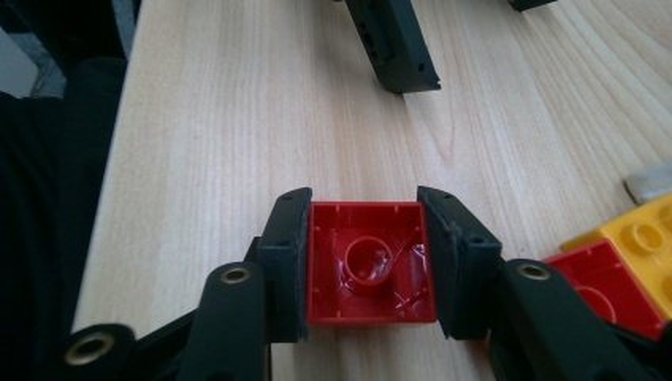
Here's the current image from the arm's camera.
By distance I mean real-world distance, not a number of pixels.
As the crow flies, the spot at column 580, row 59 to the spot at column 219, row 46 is 6.5 inches.
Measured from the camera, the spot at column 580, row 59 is 6.2 inches away.
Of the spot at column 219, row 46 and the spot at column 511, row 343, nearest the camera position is the spot at column 511, row 343.
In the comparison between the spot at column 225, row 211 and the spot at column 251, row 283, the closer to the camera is the spot at column 251, row 283.
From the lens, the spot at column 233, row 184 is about 4.8 inches away.
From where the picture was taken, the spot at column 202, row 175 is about 4.8 inches away.
